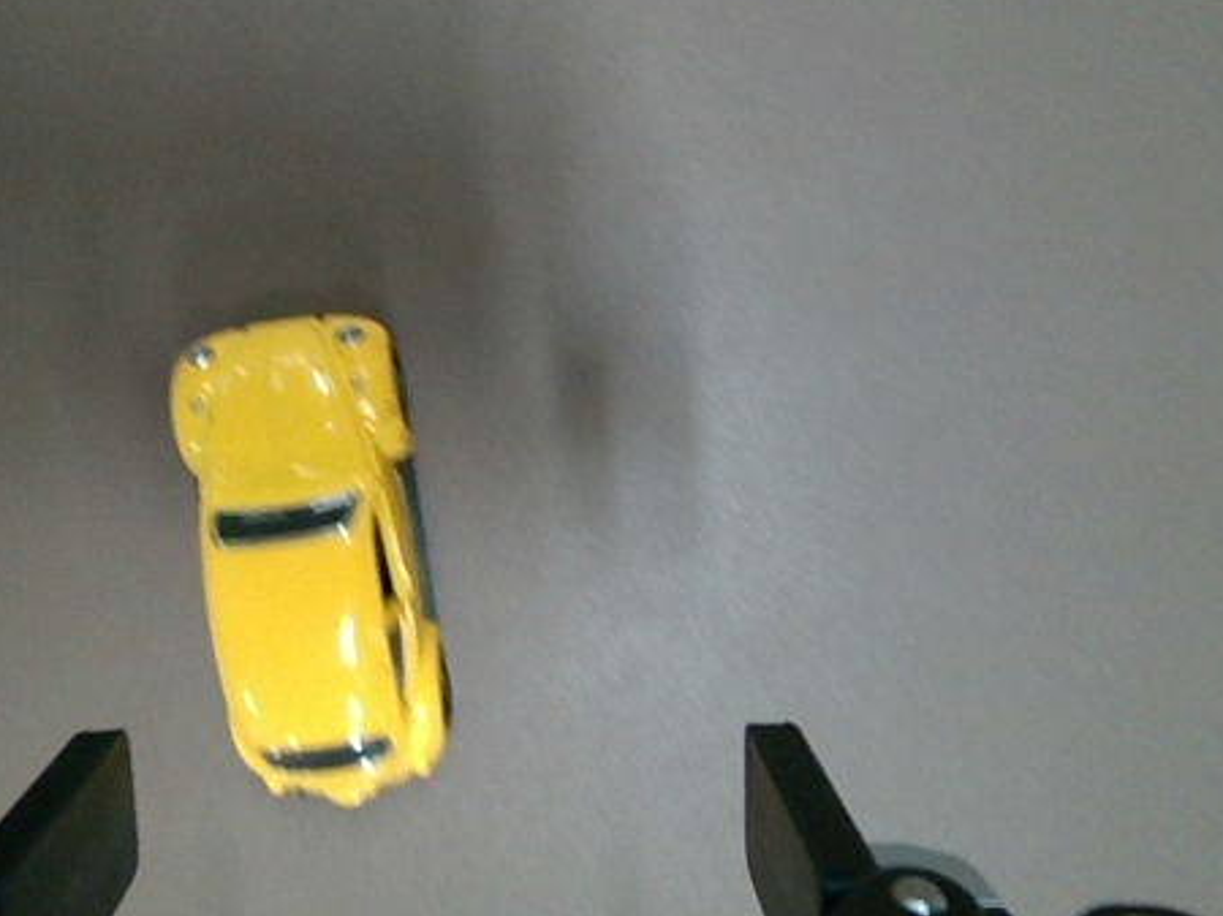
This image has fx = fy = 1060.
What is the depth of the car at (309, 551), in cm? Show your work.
Real size ≈ 9.8 cm
Endpoints: (275, 318), (348, 805)
Size in pixels = √((348 − 275)² + (805 − 318)²) = 492 px
Distance from the camera = focal length × real size / size in pixels = 1060 × 9.8 / 492 = 21.1 cm
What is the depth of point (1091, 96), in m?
0.218
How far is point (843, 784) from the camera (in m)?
0.238
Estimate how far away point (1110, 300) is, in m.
0.222
